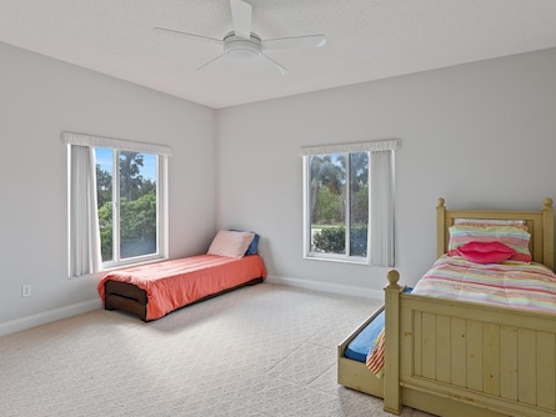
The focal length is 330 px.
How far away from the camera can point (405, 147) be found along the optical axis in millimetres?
3759

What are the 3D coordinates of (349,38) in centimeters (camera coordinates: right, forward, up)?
(63, 284, 149)

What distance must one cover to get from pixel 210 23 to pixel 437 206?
9.16 ft

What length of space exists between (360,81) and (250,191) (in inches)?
86.2

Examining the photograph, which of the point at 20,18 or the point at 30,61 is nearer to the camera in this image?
the point at 20,18

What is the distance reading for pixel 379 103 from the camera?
12.8 feet

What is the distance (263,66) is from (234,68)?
310 mm

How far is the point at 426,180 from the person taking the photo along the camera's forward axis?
3642 millimetres

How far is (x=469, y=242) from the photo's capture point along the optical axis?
2.99 m

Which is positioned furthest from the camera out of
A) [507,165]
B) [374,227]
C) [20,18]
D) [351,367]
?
[374,227]

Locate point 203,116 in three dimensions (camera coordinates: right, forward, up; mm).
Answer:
(-1116, 5126, 1401)

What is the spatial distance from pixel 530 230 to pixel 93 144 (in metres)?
4.53

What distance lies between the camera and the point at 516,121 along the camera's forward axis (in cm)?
316

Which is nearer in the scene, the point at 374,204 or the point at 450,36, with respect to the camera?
the point at 450,36

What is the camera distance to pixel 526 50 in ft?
9.95

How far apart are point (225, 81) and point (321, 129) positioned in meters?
1.34

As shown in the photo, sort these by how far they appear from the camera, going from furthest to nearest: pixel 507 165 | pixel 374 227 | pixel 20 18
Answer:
pixel 374 227, pixel 507 165, pixel 20 18

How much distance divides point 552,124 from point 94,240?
487cm

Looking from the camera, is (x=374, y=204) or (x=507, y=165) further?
(x=374, y=204)

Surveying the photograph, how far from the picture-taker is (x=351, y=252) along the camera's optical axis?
429cm

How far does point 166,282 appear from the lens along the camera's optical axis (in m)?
3.62

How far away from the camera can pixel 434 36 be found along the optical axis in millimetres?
2783

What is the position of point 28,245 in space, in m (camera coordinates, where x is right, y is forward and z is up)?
(-2.38, 3.38, -0.35)
